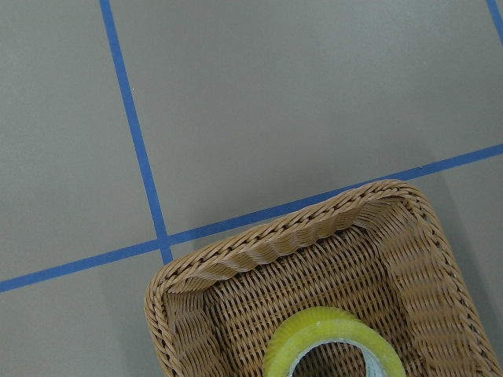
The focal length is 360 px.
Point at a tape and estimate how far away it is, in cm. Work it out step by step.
Position in the image: (311, 327)
Opposite edges: (269, 342), (387, 342)
Span in the image = 387 - 269 = 118 px
True span: about 9.8 cm
Distance from the camera = focal length * true span / span in the image = 360 * 9.8 / 118 = 29.9 cm
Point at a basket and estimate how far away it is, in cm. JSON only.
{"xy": [365, 251], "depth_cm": 34.7}
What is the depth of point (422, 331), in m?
0.329
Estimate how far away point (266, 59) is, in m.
0.390
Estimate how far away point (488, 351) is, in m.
0.289
